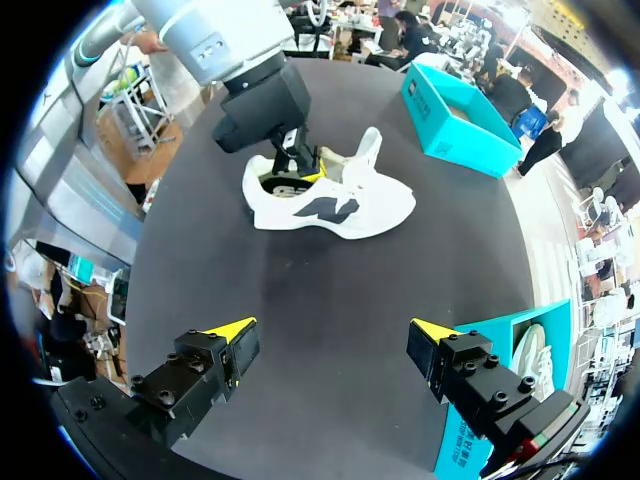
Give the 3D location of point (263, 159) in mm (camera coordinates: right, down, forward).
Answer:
(-101, -123, 270)

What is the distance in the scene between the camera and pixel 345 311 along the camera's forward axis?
319mm

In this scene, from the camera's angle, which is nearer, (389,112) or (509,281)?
(509,281)

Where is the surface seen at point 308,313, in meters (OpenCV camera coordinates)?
(-0.040, 0.104, 0.311)

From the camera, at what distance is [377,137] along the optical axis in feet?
0.742

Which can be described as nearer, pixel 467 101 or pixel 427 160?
pixel 427 160

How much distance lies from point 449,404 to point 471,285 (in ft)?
0.800

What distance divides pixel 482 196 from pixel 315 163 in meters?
0.470

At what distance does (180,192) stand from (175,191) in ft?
0.057

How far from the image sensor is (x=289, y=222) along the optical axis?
33.7cm

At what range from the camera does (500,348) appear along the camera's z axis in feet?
0.658

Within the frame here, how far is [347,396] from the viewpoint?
0.270 m

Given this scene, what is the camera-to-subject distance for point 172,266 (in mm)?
302

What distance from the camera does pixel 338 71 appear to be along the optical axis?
1.967 ft

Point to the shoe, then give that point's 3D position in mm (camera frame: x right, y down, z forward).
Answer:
(330, 205), at (-5, -58, 299)

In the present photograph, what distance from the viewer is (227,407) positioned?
23.4 centimetres

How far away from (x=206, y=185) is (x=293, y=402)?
434 mm
